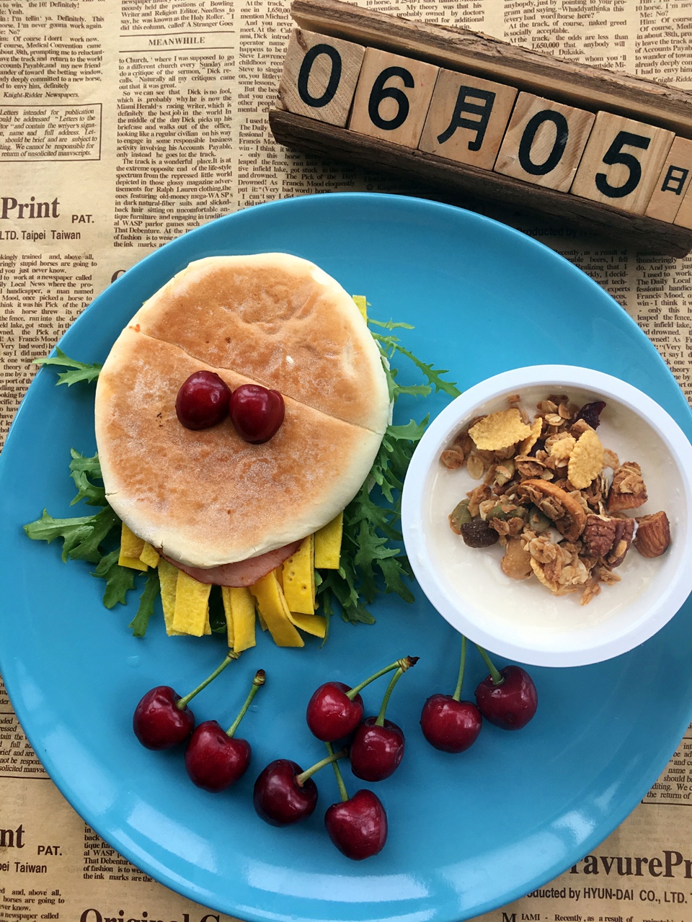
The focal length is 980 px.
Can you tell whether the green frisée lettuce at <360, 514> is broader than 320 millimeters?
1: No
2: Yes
1
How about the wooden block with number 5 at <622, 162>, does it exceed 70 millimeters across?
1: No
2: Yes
1
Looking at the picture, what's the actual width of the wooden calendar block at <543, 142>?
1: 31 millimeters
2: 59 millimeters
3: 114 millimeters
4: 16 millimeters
1
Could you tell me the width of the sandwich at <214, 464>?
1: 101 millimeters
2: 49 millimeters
1
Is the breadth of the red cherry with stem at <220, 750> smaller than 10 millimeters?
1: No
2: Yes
1
